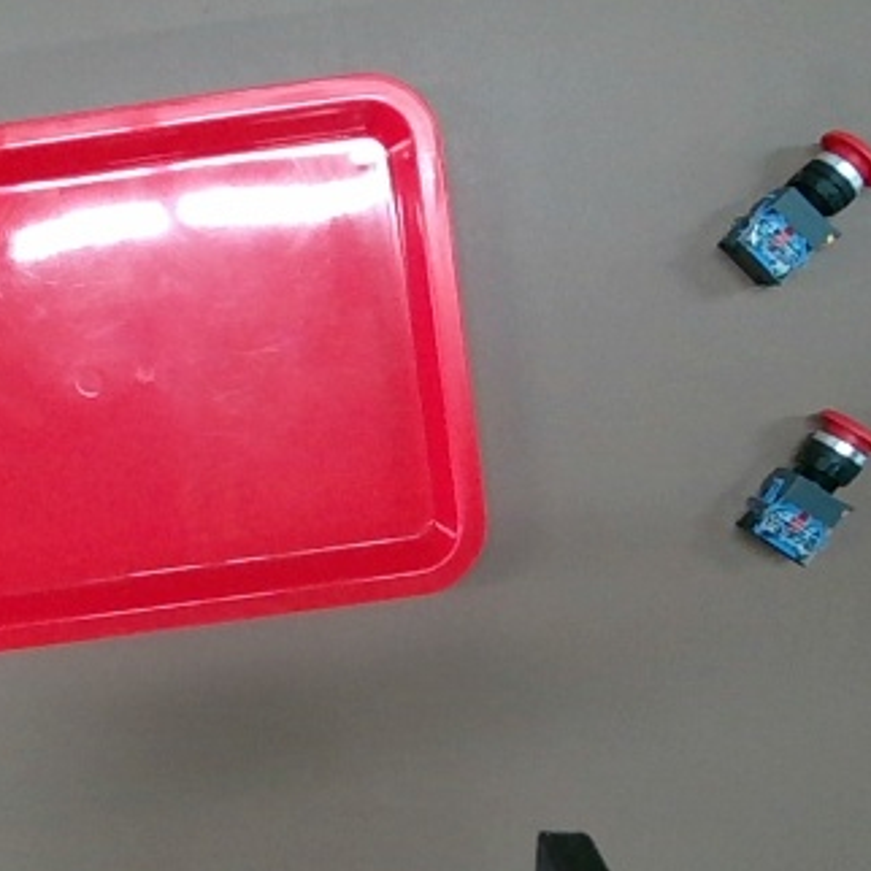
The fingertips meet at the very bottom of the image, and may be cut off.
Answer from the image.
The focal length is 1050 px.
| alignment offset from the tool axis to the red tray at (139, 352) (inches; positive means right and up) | -2.9, +3.3 |
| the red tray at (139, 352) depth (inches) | 21.8 |
